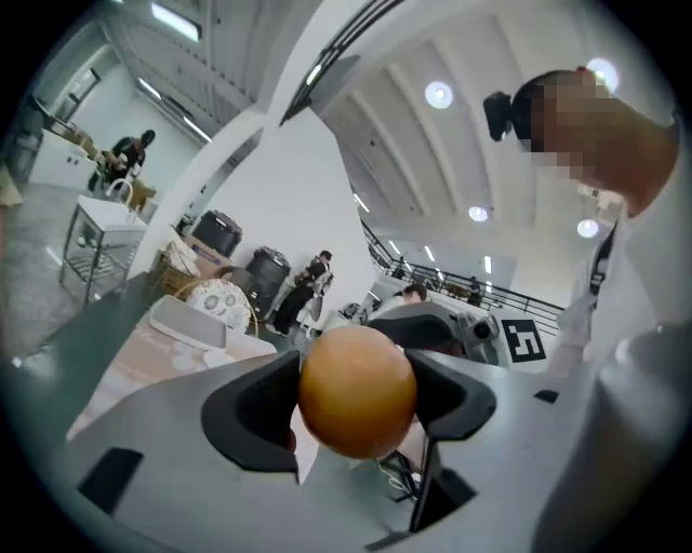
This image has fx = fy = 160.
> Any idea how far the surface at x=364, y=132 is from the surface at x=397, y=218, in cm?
377.9
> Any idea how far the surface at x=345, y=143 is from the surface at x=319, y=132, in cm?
323.3
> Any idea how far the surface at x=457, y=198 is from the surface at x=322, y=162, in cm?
477.3
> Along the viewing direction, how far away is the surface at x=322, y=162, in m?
2.720
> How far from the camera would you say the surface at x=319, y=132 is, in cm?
252.2
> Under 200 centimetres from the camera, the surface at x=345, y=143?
No.
